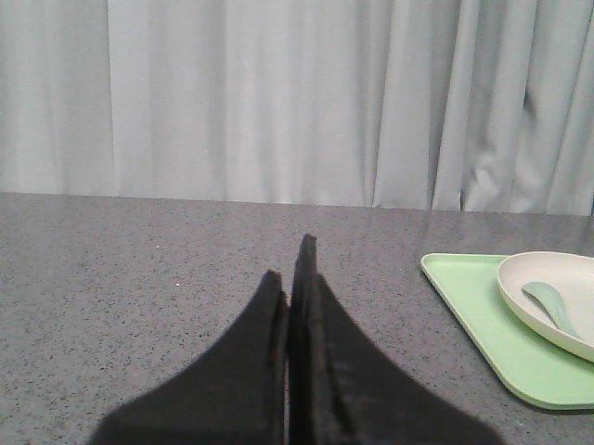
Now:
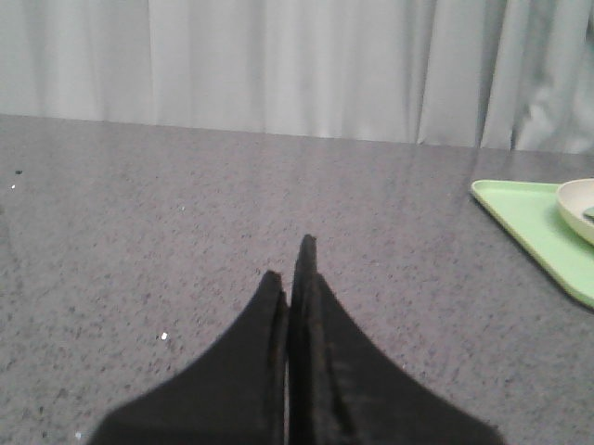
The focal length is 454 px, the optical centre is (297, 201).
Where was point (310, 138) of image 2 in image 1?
[271, 205]
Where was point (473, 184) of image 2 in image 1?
[423, 258]
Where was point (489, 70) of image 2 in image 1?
[437, 139]
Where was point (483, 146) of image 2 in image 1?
[434, 208]
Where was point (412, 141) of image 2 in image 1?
[368, 205]
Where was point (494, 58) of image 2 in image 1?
[440, 129]
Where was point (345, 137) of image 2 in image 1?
[305, 201]
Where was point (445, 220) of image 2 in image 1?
[397, 301]
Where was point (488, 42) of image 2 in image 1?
[435, 114]
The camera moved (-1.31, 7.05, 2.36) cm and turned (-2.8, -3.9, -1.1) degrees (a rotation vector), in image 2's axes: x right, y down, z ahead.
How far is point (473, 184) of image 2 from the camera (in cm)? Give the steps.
Same point in image 1: (423, 258)
Lens distortion: small
Without the rotation = (423, 258) rotated by (2.8, 3.9, 1.1) degrees = (455, 239)
Shift in y = 239 − 184 = 55 px
Pixels from centre = 239 − 201 = 38 px
Depth = (focal length × move down − pixels from centre × move ahead) ÷ shift = (454 × 7.05 − 38 × 2.36) ÷ 55 = (3200.7 − 89.68) ÷ 55 = 3111.02 ÷ 55 = 56.6 cm
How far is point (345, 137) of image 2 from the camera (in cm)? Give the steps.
Same point in image 1: (305, 201)
Lens distortion: small
Without the rotation = (305, 201) rotated by (2.8, 3.9, 1.1) degrees = (336, 179)
Shift in y = 179 − 137 = 42 px
Pixels from centre = 179 − 201 = -22 px
Depth = (focal length × move down − pixels from centre × move ahead) ÷ shift = (454 × 7.05 − (-22) × 2.36) ÷ 42 = (3200.7 − (-51.92)) ÷ 42 = 3252.62 ÷ 42 = 77.4 cm
